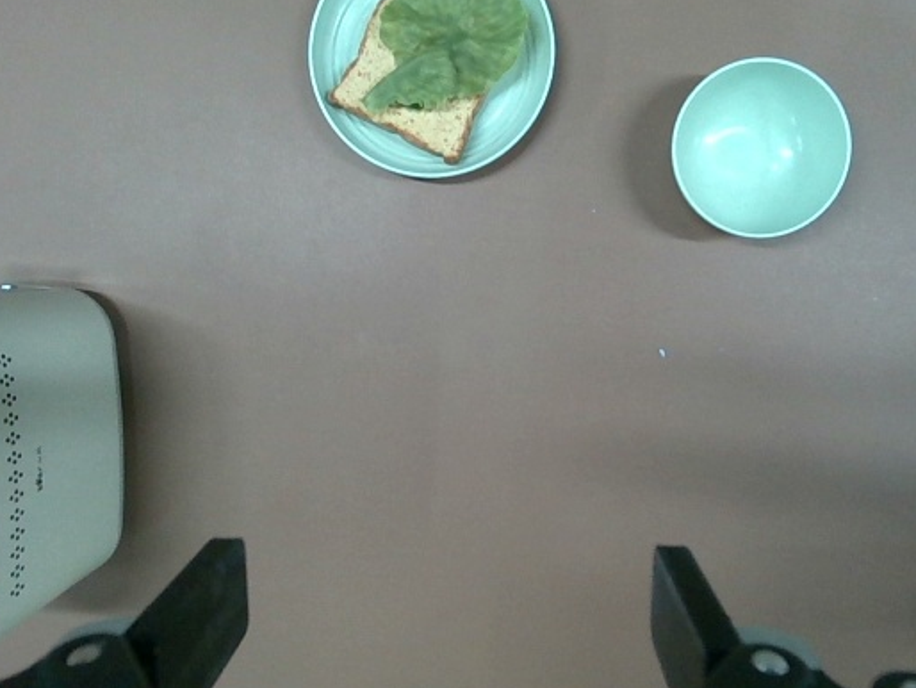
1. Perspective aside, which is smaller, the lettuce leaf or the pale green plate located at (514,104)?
lettuce leaf
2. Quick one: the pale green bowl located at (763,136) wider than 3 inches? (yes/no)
Yes.
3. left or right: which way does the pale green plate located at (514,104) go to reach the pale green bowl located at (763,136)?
right
